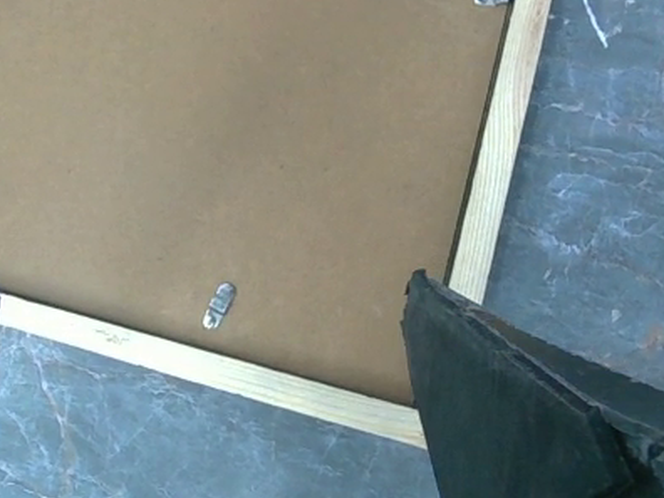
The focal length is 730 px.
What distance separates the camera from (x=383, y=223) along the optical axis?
1.141 feet

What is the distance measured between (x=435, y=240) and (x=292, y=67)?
0.350ft

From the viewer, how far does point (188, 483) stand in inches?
13.43

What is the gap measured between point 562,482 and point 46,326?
0.987 feet

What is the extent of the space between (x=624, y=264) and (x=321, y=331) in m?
0.137

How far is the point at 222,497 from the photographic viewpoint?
13.42 inches

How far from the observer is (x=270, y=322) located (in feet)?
1.132

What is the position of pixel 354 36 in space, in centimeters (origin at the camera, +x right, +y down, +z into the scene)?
(1.0, -10.3, 35.3)

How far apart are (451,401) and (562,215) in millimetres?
242

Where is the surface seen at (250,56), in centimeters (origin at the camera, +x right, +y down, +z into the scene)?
(-4.0, -9.5, 35.2)

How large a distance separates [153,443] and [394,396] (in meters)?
0.116

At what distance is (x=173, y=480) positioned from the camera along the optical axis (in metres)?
0.341

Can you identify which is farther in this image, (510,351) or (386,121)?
(386,121)

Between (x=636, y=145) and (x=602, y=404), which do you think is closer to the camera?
(x=602, y=404)

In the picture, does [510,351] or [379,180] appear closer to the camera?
[510,351]

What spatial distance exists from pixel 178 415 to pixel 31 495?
0.277ft

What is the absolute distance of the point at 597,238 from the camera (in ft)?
1.141

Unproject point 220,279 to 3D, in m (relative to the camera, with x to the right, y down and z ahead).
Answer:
(-0.054, 0.014, 0.346)

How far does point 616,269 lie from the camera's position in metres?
0.347

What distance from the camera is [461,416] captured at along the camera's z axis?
0.120 metres

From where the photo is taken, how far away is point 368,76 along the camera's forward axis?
0.352 metres
